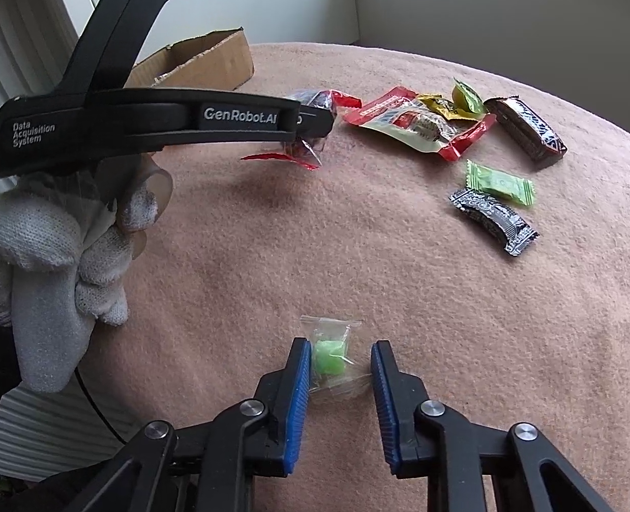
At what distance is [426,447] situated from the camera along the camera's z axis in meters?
0.064

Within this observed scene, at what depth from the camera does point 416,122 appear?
0.635 ft

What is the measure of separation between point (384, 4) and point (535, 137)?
0.681 meters

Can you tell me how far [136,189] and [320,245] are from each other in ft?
0.313

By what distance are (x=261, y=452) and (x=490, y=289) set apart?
0.122 meters

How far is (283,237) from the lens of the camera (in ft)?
0.561

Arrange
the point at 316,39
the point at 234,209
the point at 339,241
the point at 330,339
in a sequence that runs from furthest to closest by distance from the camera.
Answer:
the point at 316,39 > the point at 234,209 > the point at 339,241 > the point at 330,339

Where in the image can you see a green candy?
(330, 357)

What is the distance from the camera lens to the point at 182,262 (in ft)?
0.575

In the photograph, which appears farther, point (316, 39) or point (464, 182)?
point (316, 39)

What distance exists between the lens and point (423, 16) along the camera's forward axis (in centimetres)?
54.8

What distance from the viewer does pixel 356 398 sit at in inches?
4.61

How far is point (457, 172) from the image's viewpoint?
179 mm

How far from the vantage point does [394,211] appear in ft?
0.549

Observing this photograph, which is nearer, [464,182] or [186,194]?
[464,182]

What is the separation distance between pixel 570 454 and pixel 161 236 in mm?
257

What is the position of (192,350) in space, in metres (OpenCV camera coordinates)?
(-0.061, 0.046, 0.142)

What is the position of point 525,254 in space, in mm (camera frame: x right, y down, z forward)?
(109, -2, 137)
